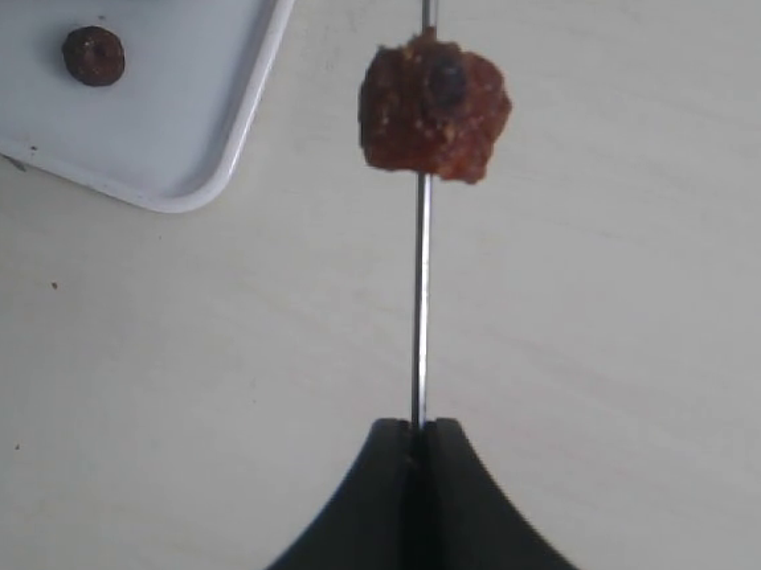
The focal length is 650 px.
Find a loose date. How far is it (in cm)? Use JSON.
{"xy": [93, 57], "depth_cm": 29.2}
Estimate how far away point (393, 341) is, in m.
0.284
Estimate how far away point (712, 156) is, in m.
0.260
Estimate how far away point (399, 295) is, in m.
0.284
